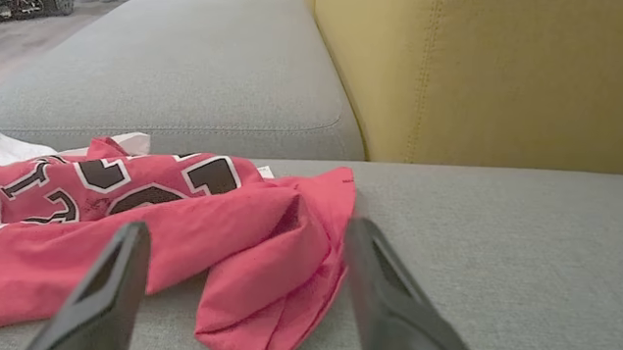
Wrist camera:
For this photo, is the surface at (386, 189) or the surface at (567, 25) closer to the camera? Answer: the surface at (386, 189)
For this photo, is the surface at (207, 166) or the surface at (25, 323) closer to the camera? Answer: the surface at (25, 323)
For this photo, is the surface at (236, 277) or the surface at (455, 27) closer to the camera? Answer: the surface at (236, 277)
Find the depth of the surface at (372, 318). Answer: 3.4 in
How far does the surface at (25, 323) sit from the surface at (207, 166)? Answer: 4.9 in
